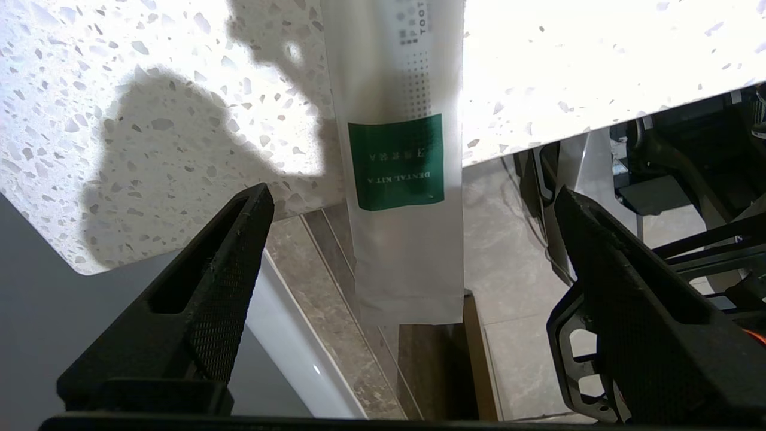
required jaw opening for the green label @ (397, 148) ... 2.7 cm
